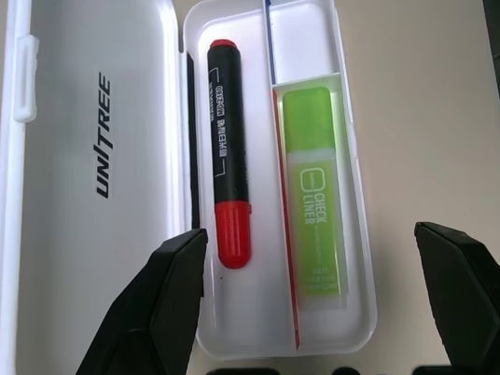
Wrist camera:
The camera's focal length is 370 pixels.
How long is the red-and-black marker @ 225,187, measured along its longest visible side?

It comes to about 123 mm.

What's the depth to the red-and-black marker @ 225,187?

180 mm, roughly.

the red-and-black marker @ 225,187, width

It measures about 16 mm.

